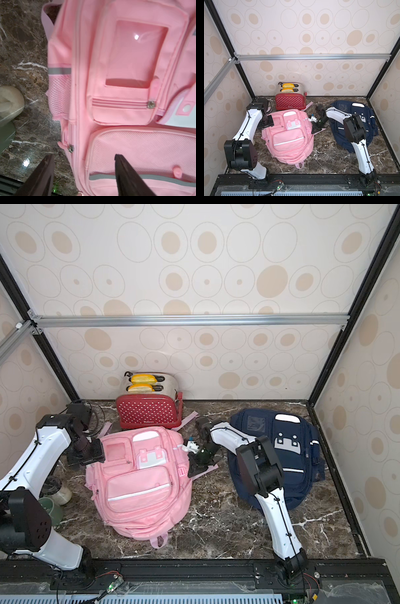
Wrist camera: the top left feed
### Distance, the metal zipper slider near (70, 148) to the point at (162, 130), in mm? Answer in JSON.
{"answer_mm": 153}

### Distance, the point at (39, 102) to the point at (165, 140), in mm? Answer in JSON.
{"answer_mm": 244}

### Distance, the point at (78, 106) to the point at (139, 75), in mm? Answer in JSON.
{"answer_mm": 96}

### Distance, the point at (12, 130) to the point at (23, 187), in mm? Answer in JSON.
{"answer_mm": 234}

